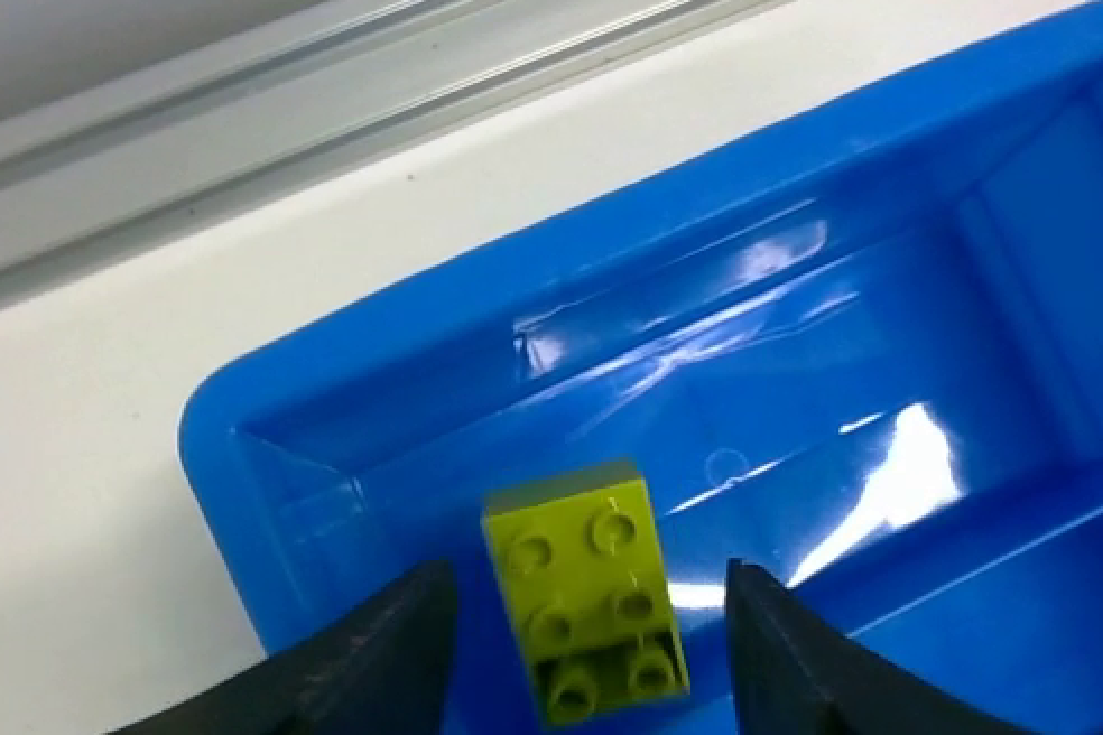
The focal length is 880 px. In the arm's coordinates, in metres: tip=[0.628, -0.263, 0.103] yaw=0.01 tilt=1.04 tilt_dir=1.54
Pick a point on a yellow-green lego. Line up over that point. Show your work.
Yellow-green lego: at (584, 592)
Spot straight below the gripper: (585, 586)
Gap right in the image ≈ -0.001 m
Gap up in the image ≈ -0.001 m
Image right, in the arm's axes = (cos(yaw), sin(yaw)) = (cos(0.01), sin(0.01)) = (1.000, 0.010)
Image up, in the arm's axes = (-sin(yaw), cos(yaw)) = (-0.010, 1.000)
Move = gap right × image right + gap up × image up = -0.001 × (1.000, 0.010) + (-0.001) × (-0.010, 1.000) = (-0.001, -0.001) m
Goal = tip + move = (0.628, -0.263) + (-0.001, -0.001) = (0.627, -0.264) m
Length of the move = √((-0.001)² + (-0.001)²) = 0.001 m
Lined up to begin with (within 0.02 m)? 0.001 < 0.02, so yes
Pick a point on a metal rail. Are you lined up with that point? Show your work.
Metal rail: at (350, 90)
Spot straight below the gripper: (585, 586)
Gap right in the image ≈ -0.064 m
Gap up in the image ≈ 0.136 m
Image right, in the arm's axes = (cos(yaw), sin(yaw)) = (cos(0.01), sin(0.01)) = (1.000, 0.010)
Image up, in the arm's axes = (-sin(yaw), cos(yaw)) = (-0.010, 1.000)
Move = gap right × image right + gap up × image up = -0.064 × (1.000, 0.010) + 0.136 × (-0.010, 1.000) = (-0.065, 0.135) m
Goal = tip + move = (0.628, -0.263) + (-0.065, 0.135) = (0.563, -0.128) m
Length of the move = √((-0.065)² + 0.135²) = 0.150 m
Lined up (within 0.02 m)? 0.150 ≥ 0.02, so no
